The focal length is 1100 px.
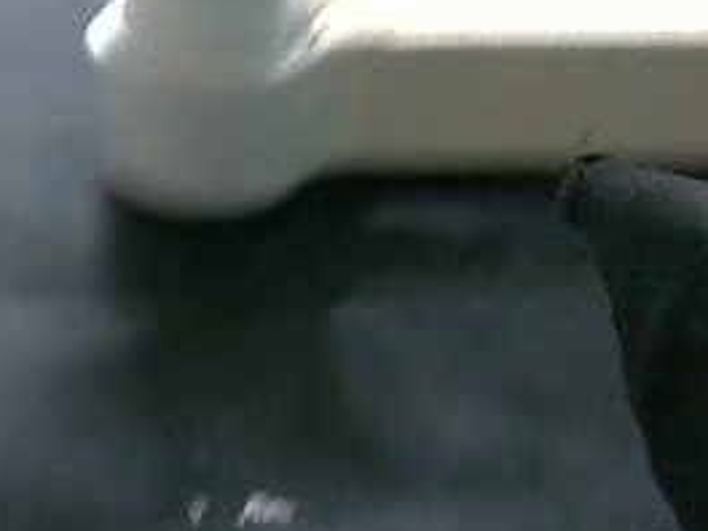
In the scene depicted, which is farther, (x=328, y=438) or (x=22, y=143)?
(x=22, y=143)

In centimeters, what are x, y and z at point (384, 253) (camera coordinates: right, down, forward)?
(0.6, -0.3, 24.5)

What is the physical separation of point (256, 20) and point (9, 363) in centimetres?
8.9

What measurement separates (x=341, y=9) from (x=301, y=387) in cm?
9.6

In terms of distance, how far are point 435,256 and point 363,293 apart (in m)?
0.023

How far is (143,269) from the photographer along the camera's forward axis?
23.2 cm

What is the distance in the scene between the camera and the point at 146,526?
179 millimetres

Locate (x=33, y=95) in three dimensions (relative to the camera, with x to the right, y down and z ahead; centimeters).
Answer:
(-8.9, -4.7, 29.1)

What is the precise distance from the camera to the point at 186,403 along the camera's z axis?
0.662 ft

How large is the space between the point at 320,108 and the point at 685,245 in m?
0.167

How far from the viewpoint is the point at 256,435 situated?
0.198 m

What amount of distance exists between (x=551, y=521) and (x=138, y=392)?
7.4cm

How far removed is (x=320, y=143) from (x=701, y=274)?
0.574 feet

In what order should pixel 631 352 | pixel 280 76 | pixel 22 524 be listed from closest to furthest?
pixel 631 352 < pixel 22 524 < pixel 280 76

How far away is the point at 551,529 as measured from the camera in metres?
0.190

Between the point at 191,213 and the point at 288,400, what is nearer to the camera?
the point at 288,400

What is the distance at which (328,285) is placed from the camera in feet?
0.769

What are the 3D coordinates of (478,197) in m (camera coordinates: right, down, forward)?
(0.029, -0.017, 0.267)

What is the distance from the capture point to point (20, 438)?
0.622ft

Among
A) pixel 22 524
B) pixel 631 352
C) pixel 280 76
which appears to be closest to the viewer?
pixel 631 352

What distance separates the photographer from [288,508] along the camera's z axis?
0.186 m

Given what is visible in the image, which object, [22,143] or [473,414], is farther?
[22,143]

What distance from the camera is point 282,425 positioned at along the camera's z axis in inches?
7.91
